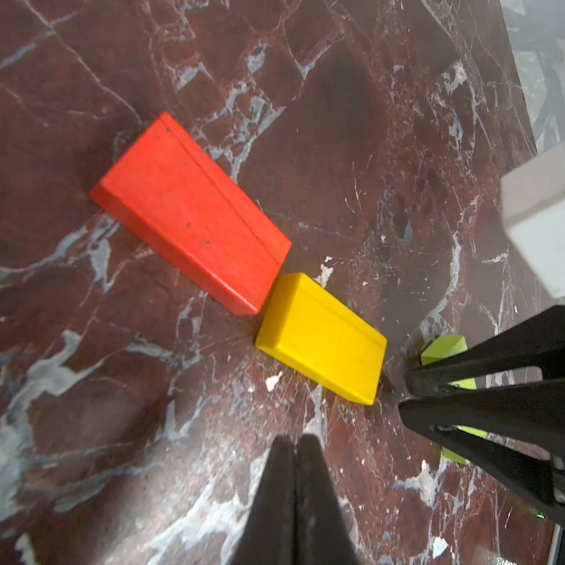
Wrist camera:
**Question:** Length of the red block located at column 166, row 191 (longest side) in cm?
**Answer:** Approx. 5.9 cm

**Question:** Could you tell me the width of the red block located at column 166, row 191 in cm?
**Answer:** Approx. 3.1 cm

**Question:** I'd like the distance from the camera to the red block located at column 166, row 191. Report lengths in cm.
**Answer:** Approx. 10.3 cm

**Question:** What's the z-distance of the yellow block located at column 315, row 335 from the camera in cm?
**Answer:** Approx. 13.6 cm

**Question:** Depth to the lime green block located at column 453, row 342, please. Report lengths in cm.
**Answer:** Approx. 21.2 cm

